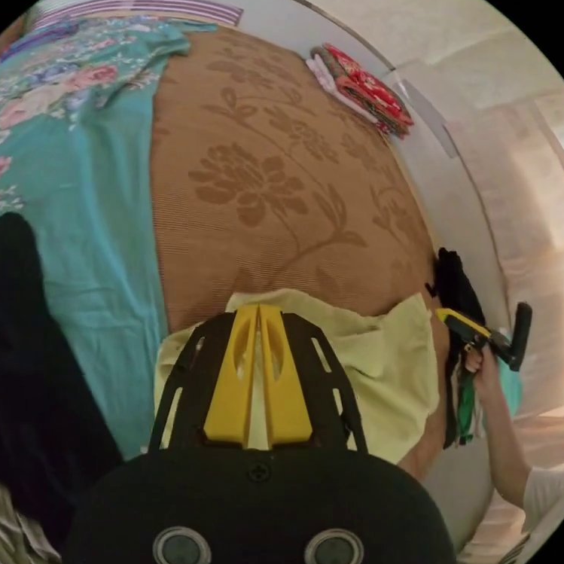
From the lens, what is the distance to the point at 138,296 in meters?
0.171

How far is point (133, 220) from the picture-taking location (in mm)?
186

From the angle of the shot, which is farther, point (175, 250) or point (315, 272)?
point (315, 272)

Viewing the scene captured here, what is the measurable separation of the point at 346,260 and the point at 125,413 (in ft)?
1.228

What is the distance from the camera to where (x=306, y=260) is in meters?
0.310

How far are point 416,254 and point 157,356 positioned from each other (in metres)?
0.672

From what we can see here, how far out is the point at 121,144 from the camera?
7.46 inches

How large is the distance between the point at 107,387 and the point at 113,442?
0.166ft

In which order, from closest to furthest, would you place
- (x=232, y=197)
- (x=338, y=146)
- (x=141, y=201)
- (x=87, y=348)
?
(x=87, y=348) < (x=141, y=201) < (x=232, y=197) < (x=338, y=146)

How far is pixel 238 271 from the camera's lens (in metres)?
0.244

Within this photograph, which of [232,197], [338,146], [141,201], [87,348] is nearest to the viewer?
[87,348]

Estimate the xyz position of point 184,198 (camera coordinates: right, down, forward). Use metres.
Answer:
(-0.114, -0.103, 0.230)

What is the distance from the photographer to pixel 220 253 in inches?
9.35

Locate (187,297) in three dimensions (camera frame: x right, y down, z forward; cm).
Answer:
(-9.6, 1.4, 20.2)

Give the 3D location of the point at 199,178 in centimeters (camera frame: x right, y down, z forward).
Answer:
(-10.4, -13.7, 24.9)

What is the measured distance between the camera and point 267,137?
35.5 cm

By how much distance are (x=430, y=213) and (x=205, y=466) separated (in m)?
1.101

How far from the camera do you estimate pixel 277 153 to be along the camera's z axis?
35.4cm

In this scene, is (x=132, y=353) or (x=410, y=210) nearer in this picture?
(x=132, y=353)

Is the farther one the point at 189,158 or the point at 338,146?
the point at 338,146

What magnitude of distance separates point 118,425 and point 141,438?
0.082ft

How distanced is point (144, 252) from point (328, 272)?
0.254 meters

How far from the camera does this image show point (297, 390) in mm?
71
